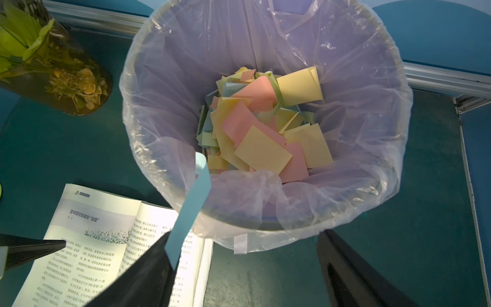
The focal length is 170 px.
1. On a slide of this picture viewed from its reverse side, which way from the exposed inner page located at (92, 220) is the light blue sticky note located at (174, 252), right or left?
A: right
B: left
B: left
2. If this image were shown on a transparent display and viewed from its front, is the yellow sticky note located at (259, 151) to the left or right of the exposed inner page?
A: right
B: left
A: right
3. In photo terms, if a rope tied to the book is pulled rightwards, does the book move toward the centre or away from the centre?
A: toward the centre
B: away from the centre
A: toward the centre
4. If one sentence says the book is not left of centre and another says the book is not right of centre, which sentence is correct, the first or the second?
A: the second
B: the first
A: the second
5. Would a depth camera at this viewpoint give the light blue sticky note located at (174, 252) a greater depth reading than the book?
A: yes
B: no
B: no
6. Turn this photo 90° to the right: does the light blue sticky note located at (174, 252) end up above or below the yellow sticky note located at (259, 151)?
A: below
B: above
B: above
